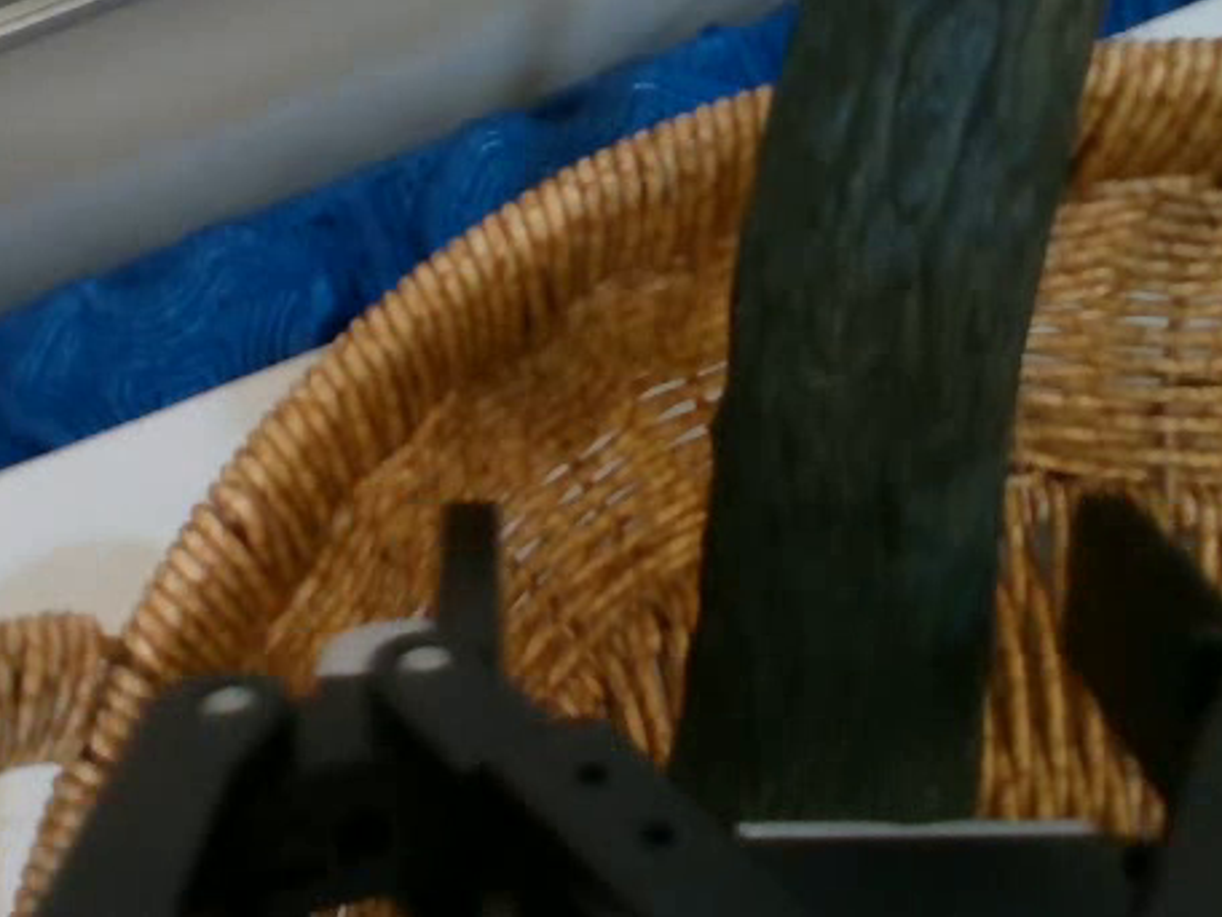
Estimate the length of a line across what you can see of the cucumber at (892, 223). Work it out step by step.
True span ≈ 3.4 cm
Edge pixels: (750, 199), (1046, 249)
Apparent span = √((1046 − 750)² + (249 − 199)²) = 300 px
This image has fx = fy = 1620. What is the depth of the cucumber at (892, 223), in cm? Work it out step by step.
Depth = focal length × true span / apparent span = 1620 × 3.4 / 300 = 18.4 cm
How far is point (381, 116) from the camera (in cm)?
53.2
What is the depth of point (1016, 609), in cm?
25.6
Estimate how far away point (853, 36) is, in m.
0.189
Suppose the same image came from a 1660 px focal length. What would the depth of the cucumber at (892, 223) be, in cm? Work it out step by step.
Depth = focal length × true span / apparent span = 1660 × 3.4 / 300 = 18.8 cm
